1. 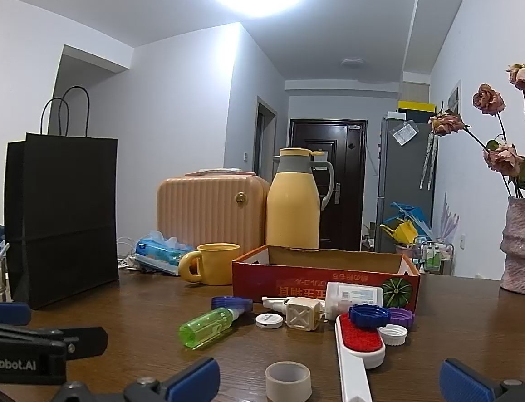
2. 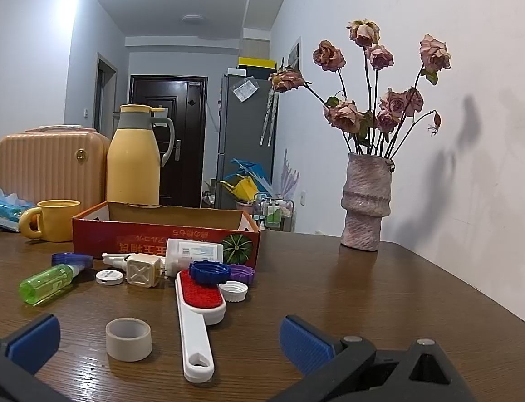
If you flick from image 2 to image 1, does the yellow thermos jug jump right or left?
Right.
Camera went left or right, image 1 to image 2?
Right.
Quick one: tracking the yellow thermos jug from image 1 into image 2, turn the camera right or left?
Left.
